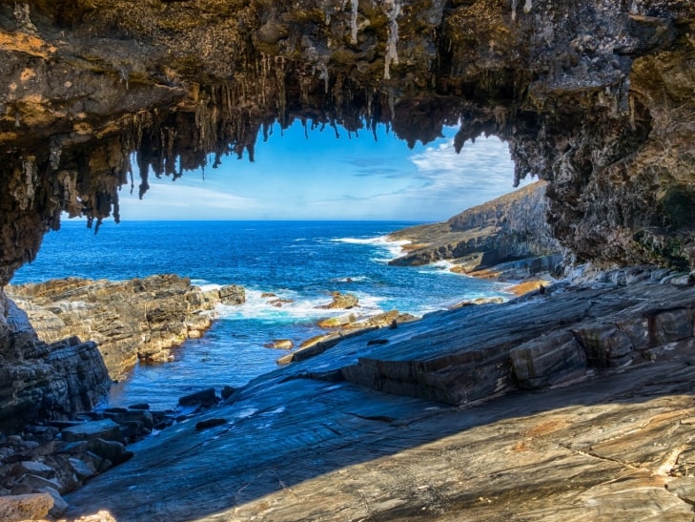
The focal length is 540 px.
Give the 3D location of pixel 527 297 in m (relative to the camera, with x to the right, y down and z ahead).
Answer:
(5.78, 1.17, 17.94)

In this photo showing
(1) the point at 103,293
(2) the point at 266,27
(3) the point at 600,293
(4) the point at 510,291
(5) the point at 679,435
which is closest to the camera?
(5) the point at 679,435

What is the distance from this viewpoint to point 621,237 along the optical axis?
651 inches

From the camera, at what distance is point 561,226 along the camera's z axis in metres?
19.0

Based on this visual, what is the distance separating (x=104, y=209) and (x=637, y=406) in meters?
13.8

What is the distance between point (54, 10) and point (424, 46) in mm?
7356

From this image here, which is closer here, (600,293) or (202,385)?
(600,293)

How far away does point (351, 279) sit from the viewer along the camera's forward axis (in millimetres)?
63625

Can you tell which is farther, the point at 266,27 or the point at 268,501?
the point at 266,27

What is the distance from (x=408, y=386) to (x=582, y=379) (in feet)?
11.5

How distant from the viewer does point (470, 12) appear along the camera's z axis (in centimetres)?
1135

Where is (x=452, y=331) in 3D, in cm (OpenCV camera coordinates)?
(269, 183, 1424)

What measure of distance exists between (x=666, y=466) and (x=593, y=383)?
345 cm

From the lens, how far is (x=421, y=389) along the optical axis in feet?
38.6

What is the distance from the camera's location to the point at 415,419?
10.5 metres

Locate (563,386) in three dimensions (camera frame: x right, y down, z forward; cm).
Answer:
(410, 240, 1066)

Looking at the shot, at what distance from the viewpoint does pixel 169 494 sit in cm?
937

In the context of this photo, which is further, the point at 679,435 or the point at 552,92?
the point at 552,92

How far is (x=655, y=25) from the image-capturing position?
1083cm

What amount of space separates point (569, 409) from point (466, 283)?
47003mm

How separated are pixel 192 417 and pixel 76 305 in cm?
1380

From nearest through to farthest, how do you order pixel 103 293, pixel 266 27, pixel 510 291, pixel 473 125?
pixel 266 27 < pixel 473 125 < pixel 103 293 < pixel 510 291

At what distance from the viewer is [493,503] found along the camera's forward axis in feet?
23.2
